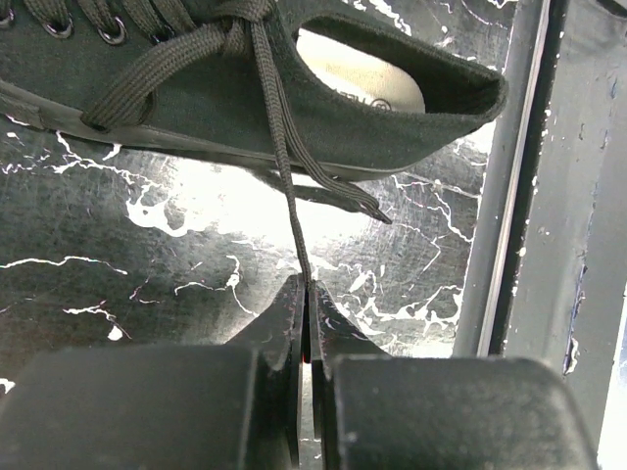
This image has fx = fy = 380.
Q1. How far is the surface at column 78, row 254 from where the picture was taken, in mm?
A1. 165 mm

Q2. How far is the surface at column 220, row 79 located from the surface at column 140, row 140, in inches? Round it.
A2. 2 in

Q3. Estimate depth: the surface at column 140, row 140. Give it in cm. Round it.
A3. 16 cm

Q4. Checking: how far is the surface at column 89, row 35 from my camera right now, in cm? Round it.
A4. 13 cm

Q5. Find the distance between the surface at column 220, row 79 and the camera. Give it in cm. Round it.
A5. 14 cm

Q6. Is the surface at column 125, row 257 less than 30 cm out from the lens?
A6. yep

